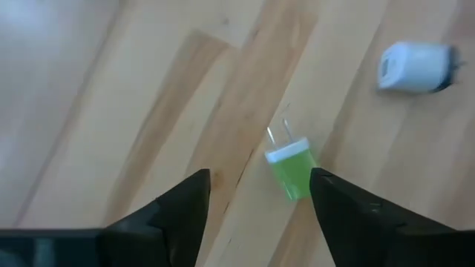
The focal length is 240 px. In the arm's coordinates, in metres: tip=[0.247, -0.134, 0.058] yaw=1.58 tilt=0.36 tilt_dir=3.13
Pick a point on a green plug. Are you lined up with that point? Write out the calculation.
Green plug: pixel (292, 170)
Spot straight below the gripper: (252, 161)
Gap right in the image ≈ 0.024 m
Gap up in the image ≈ -0.003 m
Image right, in the arm's axes = (cos(yaw), sin(yaw)) = (cos(1.58), sin(1.58)) = (-0.009, 1.000)
Image up, in the arm's axes = (-sin(yaw), cos(yaw)) = (-1.000, -0.009)
Move = gap right · image right + gap up · image up = 0.024 · (-0.009, 1.000) + (-0.003) · (-1.000, -0.009) = (0.003, 0.024) m
Target = tip + move = (0.247, -0.134) + (0.003, 0.024) = (0.250, -0.110) m
Length of the move = √(0.003² + 0.024²) = 0.024 m
Lined up (within 0.02 m)? 0.024 ≥ 0.02, so no
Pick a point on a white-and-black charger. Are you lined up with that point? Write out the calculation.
White-and-black charger: pixel (415, 66)
Spot straight below the gripper: (252, 161)
Gap right in the image ≈ 0.105 m
Gap up in the image ≈ 0.064 m
Image right, in the arm's axes = (cos(yaw), sin(yaw)) = (cos(1.58), sin(1.58)) = (-0.009, 1.000)
Image up, in the arm's axes = (-sin(yaw), cos(yaw)) = (-1.000, -0.009)
Move = gap right · image right + gap up · image up = 0.105 · (-0.009, 1.000) + 0.064 · (-1.000, -0.009) = (-0.065, 0.104) m
Target = tip + move = (0.247, -0.134) + (-0.065, 0.104) = (0.182, -0.030) m
Length of the move = √((-0.065)² + 0.104²) = 0.123 m
Lined up (within 0.02 m)? 0.123 ≥ 0.02, so no
